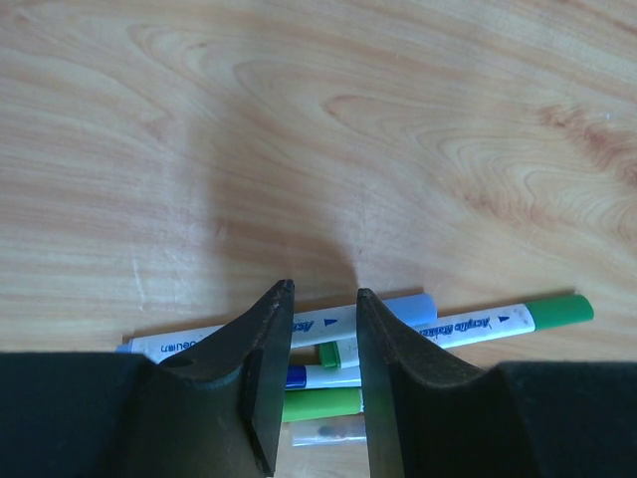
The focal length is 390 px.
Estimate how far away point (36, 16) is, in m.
0.11
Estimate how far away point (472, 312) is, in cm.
17.0
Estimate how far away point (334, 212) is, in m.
0.14
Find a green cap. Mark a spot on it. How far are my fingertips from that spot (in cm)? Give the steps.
Where the fingertips would meet: pixel (322, 291), depth: about 14.9 cm
Green cap: pixel (564, 309), depth: about 17.4 cm
Forward = object depth - fingertip depth = 17.4 - 14.9 = 2.5 cm
Right of the fingertips: about 10.9 cm
Down from the fingertips: about 1.2 cm
Straight-line distance = sqrt(forward^2 + right^2 + down^2) = sqrt(2.5^2 + 10.9^2 + 1.2^2) = 11.2 cm
